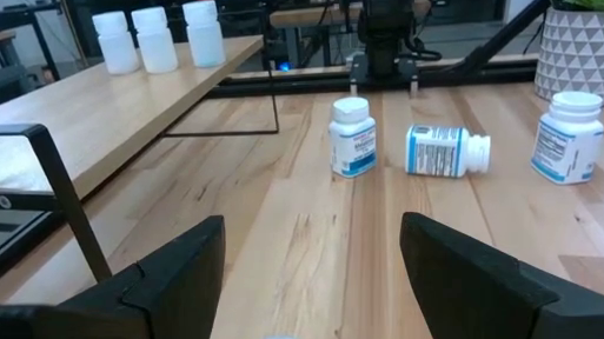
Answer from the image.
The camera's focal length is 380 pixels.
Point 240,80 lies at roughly 819mm from the camera.
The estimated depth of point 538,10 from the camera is 621mm.
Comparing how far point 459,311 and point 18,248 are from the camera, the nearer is point 459,311.
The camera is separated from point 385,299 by 293mm.
